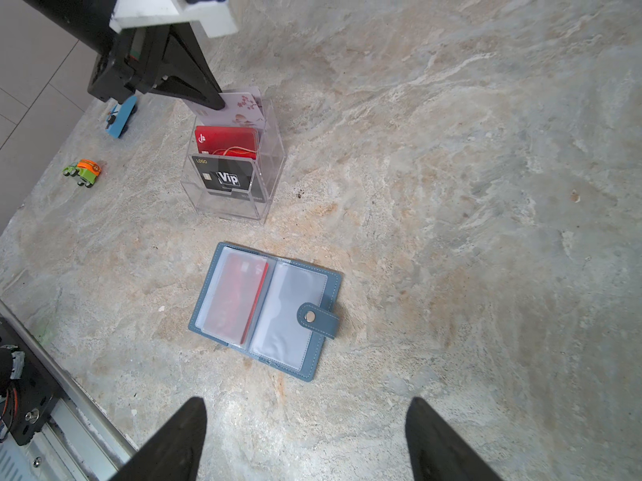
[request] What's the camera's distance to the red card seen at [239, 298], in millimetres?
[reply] In camera coordinates, the red card seen at [239, 298] has a depth of 288 mm.
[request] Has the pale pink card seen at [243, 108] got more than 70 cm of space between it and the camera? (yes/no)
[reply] No
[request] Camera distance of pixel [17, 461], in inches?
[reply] Looking through the camera, pixel [17, 461] is about 11.3 in away.
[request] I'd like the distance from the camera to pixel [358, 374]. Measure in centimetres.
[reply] Along the camera's viewing axis, pixel [358, 374] is 24.9 cm out.
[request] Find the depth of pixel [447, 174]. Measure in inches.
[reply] Relative to the camera, pixel [447, 174] sits at a depth of 11.8 in.
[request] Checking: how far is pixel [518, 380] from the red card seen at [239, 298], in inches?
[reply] A string stretched from pixel [518, 380] to the red card seen at [239, 298] would measure 10.3 in.
